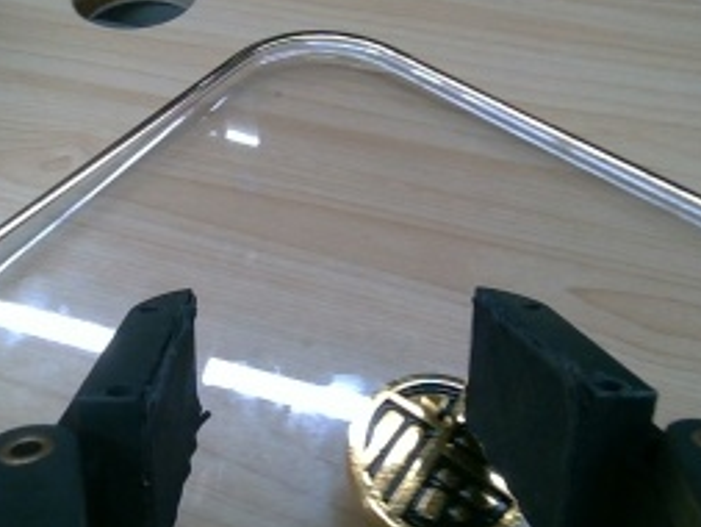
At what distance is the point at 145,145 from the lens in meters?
0.19

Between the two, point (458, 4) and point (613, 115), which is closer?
point (613, 115)

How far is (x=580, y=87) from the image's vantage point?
0.760 ft

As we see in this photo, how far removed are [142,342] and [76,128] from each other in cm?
13.8

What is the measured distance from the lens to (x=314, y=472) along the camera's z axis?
134 mm

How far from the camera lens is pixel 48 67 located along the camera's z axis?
0.21 m

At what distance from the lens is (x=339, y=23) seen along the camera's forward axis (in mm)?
243

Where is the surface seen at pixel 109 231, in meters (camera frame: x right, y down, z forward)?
(-0.070, -0.009, 0.168)

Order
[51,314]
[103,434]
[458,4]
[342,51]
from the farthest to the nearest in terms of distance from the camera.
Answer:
[458,4]
[342,51]
[51,314]
[103,434]

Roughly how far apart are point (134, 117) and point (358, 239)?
8.8 cm

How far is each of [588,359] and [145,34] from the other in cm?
20.7

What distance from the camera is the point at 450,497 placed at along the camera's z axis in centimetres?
12.0

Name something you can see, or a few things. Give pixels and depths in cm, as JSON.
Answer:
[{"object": "lid", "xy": [361, 192], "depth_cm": 18.8}, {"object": "gold knob", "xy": [416, 475], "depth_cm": 12.2}]

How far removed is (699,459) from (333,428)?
8.7 centimetres

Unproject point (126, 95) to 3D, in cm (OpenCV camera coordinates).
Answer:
(-7.8, -5.8, 20.4)

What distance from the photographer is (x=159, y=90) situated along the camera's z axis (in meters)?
0.21

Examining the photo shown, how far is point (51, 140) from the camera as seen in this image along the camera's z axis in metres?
0.19

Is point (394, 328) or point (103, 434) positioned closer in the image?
point (103, 434)
